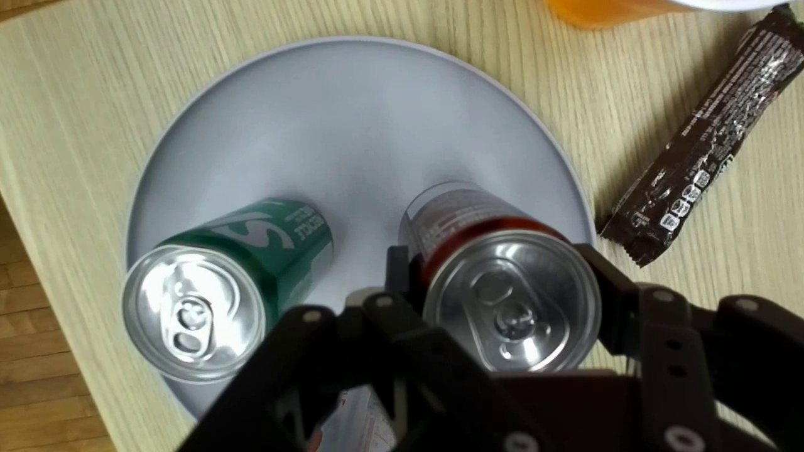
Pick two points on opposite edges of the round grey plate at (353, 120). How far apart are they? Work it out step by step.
Real size ~ 23.1 cm
Opposite edges: (128, 227), (536, 118)
Size in pixels = sqrt((536 - 128)**2 + (227 - 118)**2) = 422 px
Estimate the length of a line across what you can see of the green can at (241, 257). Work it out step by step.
Real size ~ 10.0 cm
Opposite edges: (146, 359), (295, 201)
Size in pixels = sqrt((295 - 146)**2 + (359 - 201)**2) = 217 px
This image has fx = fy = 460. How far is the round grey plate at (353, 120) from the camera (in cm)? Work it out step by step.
Depth = focal length * real size / size in pixels = 460 * 23.1 / 422 = 25.2 cm
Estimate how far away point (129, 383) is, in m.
0.29
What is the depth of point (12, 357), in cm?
111.8
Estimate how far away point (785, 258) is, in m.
0.26
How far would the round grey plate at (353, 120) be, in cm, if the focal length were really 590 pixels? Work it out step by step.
Depth = focal length * real size / size in pixels = 590 * 23.1 / 422 = 32.3 cm
